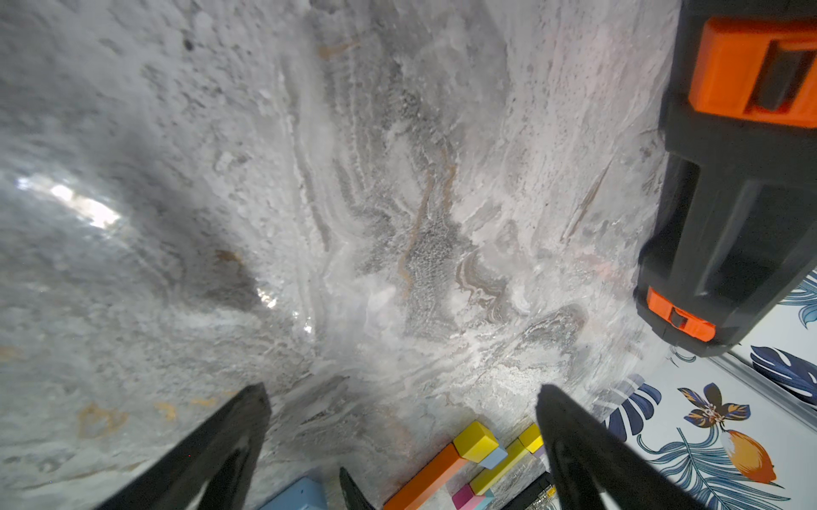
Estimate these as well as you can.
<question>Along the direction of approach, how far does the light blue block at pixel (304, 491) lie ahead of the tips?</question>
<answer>32 mm.</answer>
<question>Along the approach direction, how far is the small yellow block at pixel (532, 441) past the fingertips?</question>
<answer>168 mm.</answer>
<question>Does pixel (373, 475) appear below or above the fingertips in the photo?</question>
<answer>Below.</answer>
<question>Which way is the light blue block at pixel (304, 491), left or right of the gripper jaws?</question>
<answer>Left.</answer>
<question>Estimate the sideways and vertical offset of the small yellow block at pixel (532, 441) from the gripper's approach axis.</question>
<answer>176 mm right, 312 mm down.</answer>
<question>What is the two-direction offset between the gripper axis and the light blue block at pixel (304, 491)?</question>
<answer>61 mm left, 124 mm down.</answer>
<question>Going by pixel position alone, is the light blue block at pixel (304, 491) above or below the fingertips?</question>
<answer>Below.</answer>
